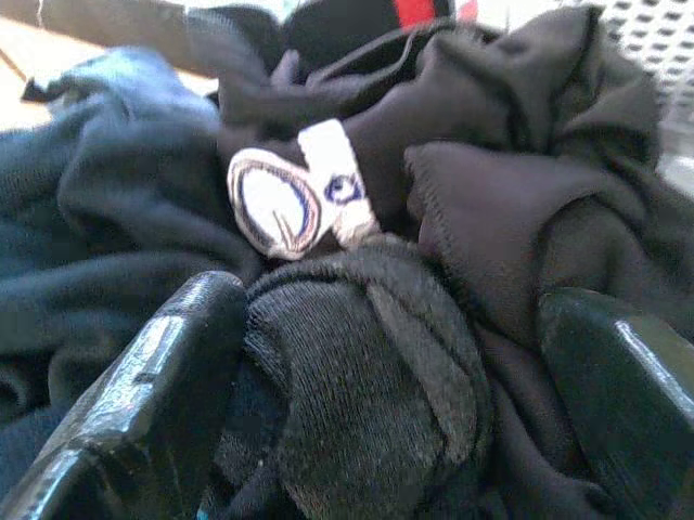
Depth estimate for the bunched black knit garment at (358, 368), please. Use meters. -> Close to 0.085 meters.
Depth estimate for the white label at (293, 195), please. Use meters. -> Close to 0.154 meters.
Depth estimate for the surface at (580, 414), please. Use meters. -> Close to 0.081 meters.
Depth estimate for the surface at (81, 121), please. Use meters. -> Close to 0.139 meters.
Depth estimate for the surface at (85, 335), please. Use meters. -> Close to 0.132 meters.
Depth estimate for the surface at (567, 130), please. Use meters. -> Close to 0.128 meters.
